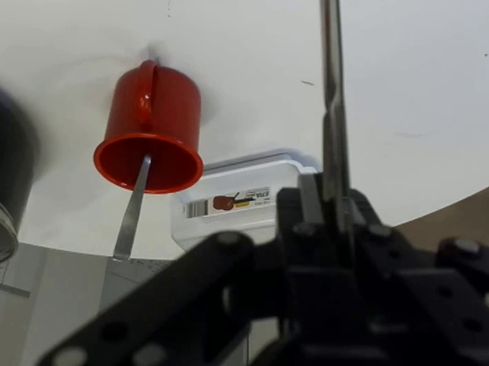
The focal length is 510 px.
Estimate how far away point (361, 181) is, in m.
0.570
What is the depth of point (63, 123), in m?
0.502
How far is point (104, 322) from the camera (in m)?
0.093
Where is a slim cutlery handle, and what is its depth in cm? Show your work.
Location: (133, 213)
Endpoints: (120, 260), (143, 158)
Size in the image = sqrt((143 - 120)^2 + (260 - 158)^2) = 105 px
Real size: about 9.4 cm
Distance from the camera = focal length * real size / size in the image = 510 * 9.4 / 105 = 45.7 cm
